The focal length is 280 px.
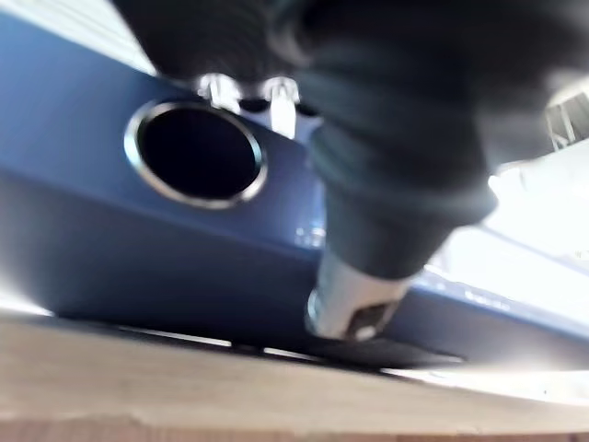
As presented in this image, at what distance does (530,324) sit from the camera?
136 mm

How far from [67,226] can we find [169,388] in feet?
0.16

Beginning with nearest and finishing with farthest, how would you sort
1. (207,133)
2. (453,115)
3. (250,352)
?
1. (453,115)
2. (207,133)
3. (250,352)

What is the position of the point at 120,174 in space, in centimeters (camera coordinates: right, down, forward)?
(-4.6, -1.3, 7.1)

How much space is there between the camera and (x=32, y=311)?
0.392ft

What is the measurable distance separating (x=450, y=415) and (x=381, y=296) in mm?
58

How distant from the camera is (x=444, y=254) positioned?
11.6cm

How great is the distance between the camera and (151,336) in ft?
0.45

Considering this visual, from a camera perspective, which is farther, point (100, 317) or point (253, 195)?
point (100, 317)

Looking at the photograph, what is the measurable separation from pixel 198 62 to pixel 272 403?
0.287 feet

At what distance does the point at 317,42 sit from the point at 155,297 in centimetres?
11.0

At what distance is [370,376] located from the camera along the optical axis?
0.525 feet

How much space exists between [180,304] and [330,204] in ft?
0.28

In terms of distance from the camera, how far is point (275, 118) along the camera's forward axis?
0.396ft

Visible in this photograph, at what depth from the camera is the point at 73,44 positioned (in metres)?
0.08

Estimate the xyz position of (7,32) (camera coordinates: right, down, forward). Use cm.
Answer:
(-7.9, -5.2, 7.2)

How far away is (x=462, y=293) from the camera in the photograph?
0.377ft

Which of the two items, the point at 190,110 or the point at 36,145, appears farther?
the point at 190,110

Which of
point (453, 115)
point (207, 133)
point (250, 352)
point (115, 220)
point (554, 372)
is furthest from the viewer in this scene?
point (554, 372)

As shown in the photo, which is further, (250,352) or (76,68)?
(250,352)

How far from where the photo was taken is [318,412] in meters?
0.08

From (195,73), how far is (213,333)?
0.12m

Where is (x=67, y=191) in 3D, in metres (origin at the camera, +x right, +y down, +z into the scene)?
(-0.053, -0.008, 0.063)
